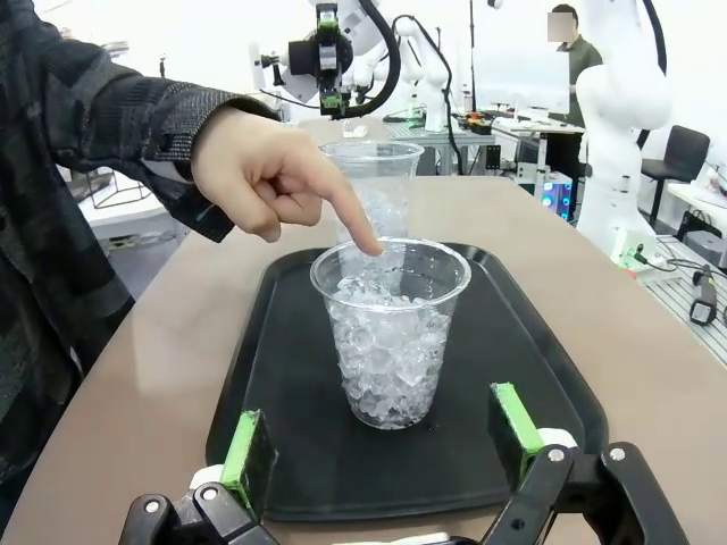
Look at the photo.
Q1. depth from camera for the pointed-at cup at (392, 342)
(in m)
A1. 0.219

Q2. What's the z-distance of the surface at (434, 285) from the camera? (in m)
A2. 0.265

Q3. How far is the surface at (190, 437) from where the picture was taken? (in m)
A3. 0.259

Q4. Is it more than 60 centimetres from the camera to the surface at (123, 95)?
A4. No

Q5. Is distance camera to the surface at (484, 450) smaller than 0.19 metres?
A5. No

